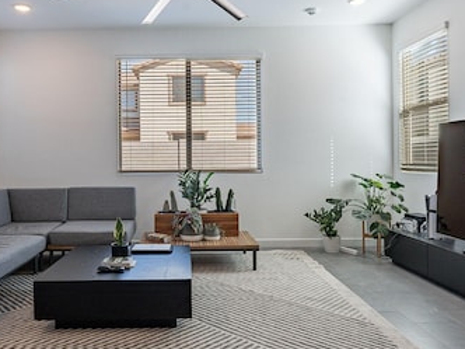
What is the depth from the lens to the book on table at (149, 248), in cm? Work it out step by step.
Edges: (131, 248), (172, 248)
Real size across the view ≈ 37.3 cm
Size in pixels = 172 - 131 = 41 px
Focal length ≈ 390 px
Distance = focal length * real size / size in pixels = 390 * 37.3 / 41 = 354.8 cm
